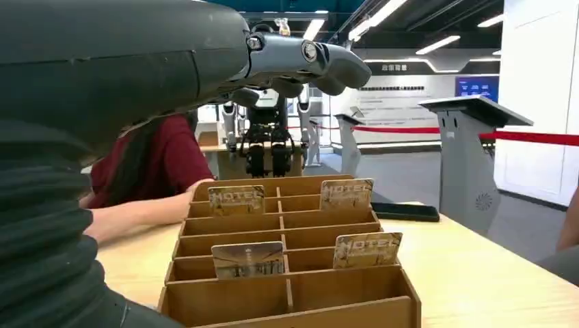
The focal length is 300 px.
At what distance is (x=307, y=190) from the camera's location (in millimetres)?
329

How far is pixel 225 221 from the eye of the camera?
290mm

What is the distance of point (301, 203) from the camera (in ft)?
1.04

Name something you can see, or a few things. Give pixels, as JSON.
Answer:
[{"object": "box", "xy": [294, 297]}]

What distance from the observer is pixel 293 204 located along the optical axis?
315 mm
